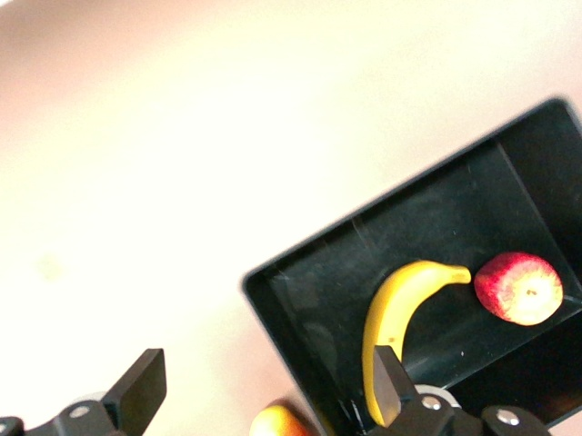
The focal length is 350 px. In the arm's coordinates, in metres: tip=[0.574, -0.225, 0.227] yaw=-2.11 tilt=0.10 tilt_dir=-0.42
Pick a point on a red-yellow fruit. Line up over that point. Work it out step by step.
Red-yellow fruit: pixel (276, 423)
Where the gripper would land: (287, 279)
Error right in the image ~ -0.012 m
Error up in the image ~ -0.141 m
Image right, in the arm's axes = (cos(yaw), sin(yaw)) = (cos(-2.11), sin(-2.11)) = (-0.513, -0.858)
Image up, in the arm's axes = (-sin(yaw), cos(yaw)) = (0.858, -0.513)
Move = error right * image right + error up * image up = -0.012 * (-0.513, -0.858) + (-0.141) * (0.858, -0.513) = (-0.115, 0.083) m
Goal = tip + move = (0.574, -0.225) + (-0.115, 0.083) = (0.459, -0.142) m
Distance to move = sqrt((-0.115)**2 + 0.083**2) = 0.142 m
Lined up to begin with (within 0.02 m)? 0.142 >= 0.02, so no
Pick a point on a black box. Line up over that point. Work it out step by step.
Black box: pixel (301, 300)
Where the gripper would land: (287, 279)
Error right in the image ~ 0.015 m
Error up in the image ~ -0.023 m
Image right, in the arm's axes = (cos(yaw), sin(yaw)) = (cos(-2.11), sin(-2.11)) = (-0.513, -0.858)
Image up, in the arm's axes = (-sin(yaw), cos(yaw)) = (0.858, -0.513)
Move = error right * image right + error up * image up = 0.015 * (-0.513, -0.858) + (-0.023) * (0.858, -0.513) = (-0.027, -0.001) m
Goal = tip + move = (0.574, -0.225) + (-0.027, -0.001) = (0.547, -0.226) m
Distance to move = sqrt((-0.027)**2 + (-0.001)**2) = 0.027 m
Lined up to begin with (within 0.02 m)? 0.027 >= 0.02, so no
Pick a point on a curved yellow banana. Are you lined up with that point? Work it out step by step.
Curved yellow banana: pixel (393, 303)
Where the gripper would land: (287, 279)
Error right in the image ~ 0.108 m
Error up in the image ~ -0.021 m
Image right, in the arm's axes = (cos(yaw), sin(yaw)) = (cos(-2.11), sin(-2.11)) = (-0.513, -0.858)
Image up, in the arm's axes = (-sin(yaw), cos(yaw)) = (0.858, -0.513)
Move = error right * image right + error up * image up = 0.108 * (-0.513, -0.858) + (-0.021) * (0.858, -0.513) = (-0.073, -0.082) m
Goal = tip + move = (0.574, -0.225) + (-0.073, -0.082) = (0.501, -0.307) m
Distance to move = sqrt((-0.073)**2 + (-0.082)**2) = 0.110 m
Lined up (within 0.02 m)? 0.110 >= 0.02, so no
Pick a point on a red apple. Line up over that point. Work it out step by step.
Red apple: pixel (518, 289)
Where the gripper would land: (287, 279)
Error right in the image ~ 0.221 m
Error up in the image ~ -0.004 m
Image right, in the arm's axes = (cos(yaw), sin(yaw)) = (cos(-2.11), sin(-2.11)) = (-0.513, -0.858)
Image up, in the arm's axes = (-sin(yaw), cos(yaw)) = (0.858, -0.513)
Move = error right * image right + error up * image up = 0.221 * (-0.513, -0.858) + (-0.004) * (0.858, -0.513) = (-0.117, -0.188) m
Goal = tip + move = (0.574, -0.225) + (-0.117, -0.188) = (0.457, -0.413) m
Distance to move = sqrt((-0.117)**2 + (-0.188)**2) = 0.221 m
Lined up to begin with (within 0.02 m)? 0.221 >= 0.02, so no
